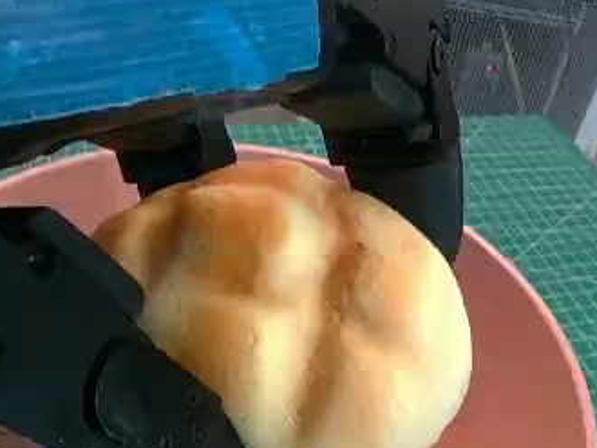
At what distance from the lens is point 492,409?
8.50 inches

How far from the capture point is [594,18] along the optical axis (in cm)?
108.4

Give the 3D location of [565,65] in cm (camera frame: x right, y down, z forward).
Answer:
(44.5, -26.4, 115.6)

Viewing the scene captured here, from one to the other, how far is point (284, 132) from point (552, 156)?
0.175 metres

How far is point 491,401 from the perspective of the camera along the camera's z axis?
218 millimetres

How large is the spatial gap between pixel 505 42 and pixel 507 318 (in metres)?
1.007

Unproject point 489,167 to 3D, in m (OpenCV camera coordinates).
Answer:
(0.118, -0.035, 0.435)

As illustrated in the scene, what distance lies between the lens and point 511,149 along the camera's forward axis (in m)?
0.456

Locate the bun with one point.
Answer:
[292, 308]

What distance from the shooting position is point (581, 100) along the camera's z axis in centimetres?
119.4

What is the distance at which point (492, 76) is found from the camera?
3.896 ft

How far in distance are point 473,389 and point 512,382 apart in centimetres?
1.7

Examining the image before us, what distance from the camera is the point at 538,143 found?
0.465 metres

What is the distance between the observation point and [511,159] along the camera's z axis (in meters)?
0.444
